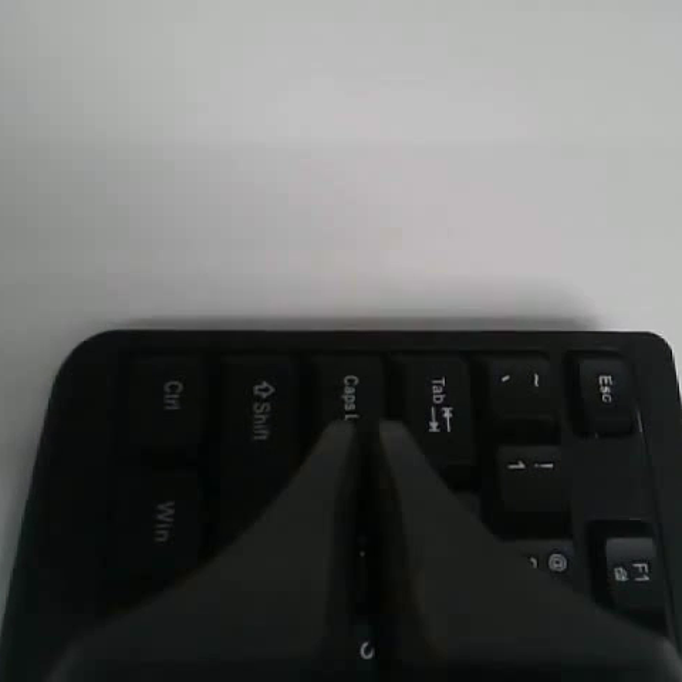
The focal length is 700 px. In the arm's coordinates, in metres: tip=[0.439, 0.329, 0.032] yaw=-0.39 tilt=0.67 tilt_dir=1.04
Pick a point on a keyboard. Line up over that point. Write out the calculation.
Keyboard: at (178, 432)
Going straight down, the gripper lands at: (337, 515)
Offset right in the picture: about -0.036 m
Offset up in the picture: about 0.016 m
Picture right, in the arm's axes = (cos(yaw), sin(yaw)) = (cos(-0.39), sin(-0.39)) = (0.925, -0.380)
Picture up, in the arm's axes = (-sin(yaw), cos(yaw)) = (0.380, 0.925)
Move = offset right * picture right + offset up * picture up = -0.036 * (0.925, -0.380) + 0.016 * (0.380, 0.925) = (-0.027, 0.028) m
Goal = tip + move = (0.439, 0.329) + (-0.027, 0.028) = (0.412, 0.357) m
Distance to move = sqrt((-0.027)^2 + 0.028^2) = 0.039 m
Already lined up (within 0.02 m)? 0.039 >= 0.02, so no
